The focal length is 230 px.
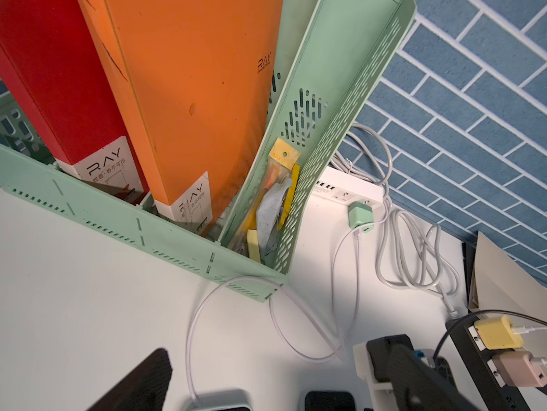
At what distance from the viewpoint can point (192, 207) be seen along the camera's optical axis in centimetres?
26.2

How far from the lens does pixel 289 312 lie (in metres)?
0.31

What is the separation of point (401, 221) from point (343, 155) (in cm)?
19.0

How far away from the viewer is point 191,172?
23.7cm

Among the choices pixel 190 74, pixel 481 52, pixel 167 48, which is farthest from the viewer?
pixel 481 52

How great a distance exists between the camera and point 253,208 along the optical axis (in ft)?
1.16

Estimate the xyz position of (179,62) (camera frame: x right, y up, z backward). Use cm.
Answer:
(-6.8, 9.7, -17.5)

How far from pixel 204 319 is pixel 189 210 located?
12.3 centimetres

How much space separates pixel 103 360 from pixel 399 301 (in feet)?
1.38

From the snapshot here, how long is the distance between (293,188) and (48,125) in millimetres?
301

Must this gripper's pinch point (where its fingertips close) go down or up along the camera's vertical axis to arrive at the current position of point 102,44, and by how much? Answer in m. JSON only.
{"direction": "up", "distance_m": 0.139}

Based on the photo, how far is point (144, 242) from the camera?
267 mm

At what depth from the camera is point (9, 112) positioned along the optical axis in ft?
0.80

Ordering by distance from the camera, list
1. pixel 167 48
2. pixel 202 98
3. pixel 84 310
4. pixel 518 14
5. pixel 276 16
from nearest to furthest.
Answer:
pixel 167 48
pixel 202 98
pixel 84 310
pixel 276 16
pixel 518 14

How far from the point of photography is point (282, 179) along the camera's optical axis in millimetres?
415

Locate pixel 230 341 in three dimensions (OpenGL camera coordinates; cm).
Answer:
(-5.1, -15.1, -26.6)

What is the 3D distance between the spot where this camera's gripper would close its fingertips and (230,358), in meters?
0.20

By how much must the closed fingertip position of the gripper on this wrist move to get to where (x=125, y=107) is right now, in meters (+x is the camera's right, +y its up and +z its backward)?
(-0.102, 0.117, -0.070)

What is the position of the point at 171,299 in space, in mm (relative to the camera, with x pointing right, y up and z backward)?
(-119, -104, -268)

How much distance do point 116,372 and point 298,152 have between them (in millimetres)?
382

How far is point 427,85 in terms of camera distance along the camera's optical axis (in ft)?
1.30

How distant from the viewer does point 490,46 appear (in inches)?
13.40

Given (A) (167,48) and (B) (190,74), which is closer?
(A) (167,48)

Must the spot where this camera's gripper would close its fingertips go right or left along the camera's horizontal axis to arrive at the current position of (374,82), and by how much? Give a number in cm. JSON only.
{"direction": "right", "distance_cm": 10.0}

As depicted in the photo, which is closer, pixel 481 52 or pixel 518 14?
pixel 518 14

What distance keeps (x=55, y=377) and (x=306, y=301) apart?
0.28 m

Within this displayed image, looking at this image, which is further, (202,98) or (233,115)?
(233,115)
